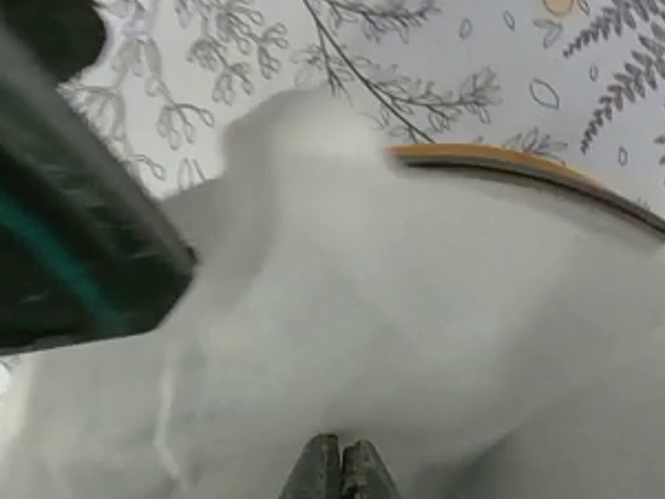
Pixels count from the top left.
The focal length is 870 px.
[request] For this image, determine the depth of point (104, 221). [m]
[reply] 0.082 meters
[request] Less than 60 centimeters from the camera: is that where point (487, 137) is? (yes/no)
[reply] Yes
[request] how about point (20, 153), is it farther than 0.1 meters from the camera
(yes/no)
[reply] No
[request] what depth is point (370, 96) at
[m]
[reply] 0.270 meters
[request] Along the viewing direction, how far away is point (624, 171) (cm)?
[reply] 26.1 centimeters
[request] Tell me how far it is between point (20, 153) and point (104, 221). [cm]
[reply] 1.3 centimeters
